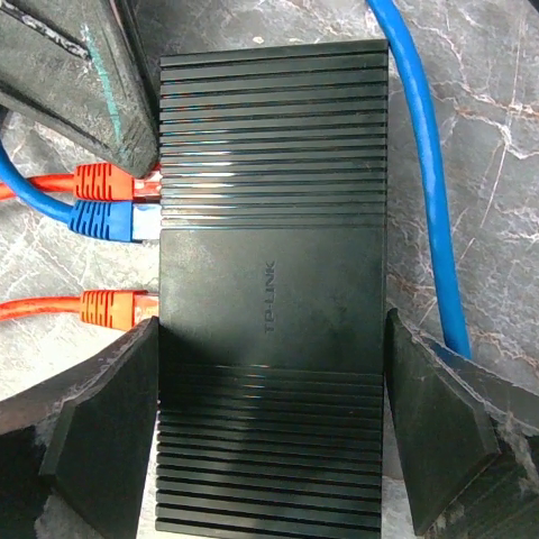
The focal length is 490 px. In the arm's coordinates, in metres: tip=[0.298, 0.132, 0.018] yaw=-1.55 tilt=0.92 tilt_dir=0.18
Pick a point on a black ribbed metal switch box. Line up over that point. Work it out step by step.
Black ribbed metal switch box: pixel (274, 112)
Spot straight below the gripper: (275, 325)
Error right in the picture ≈ 0.003 m
Error up in the picture ≈ 0.059 m
Picture right, in the arm's axes = (cos(yaw), sin(yaw)) = (cos(-1.55), sin(-1.55)) = (0.021, -1.000)
Picture up, in the arm's axes = (-sin(yaw), cos(yaw)) = (1.000, 0.021)
Move = error right × picture right + error up × picture up = 0.003 × (0.021, -1.000) + 0.059 × (1.000, 0.021) = (0.059, -0.002) m
Target = tip + move = (0.298, 0.132) + (0.059, -0.002) = (0.357, 0.130) m
Length of the move = √(0.059² + (-0.002)²) = 0.059 m
Lined up before moving (within 0.02 m)? 0.059 ≥ 0.02, so no
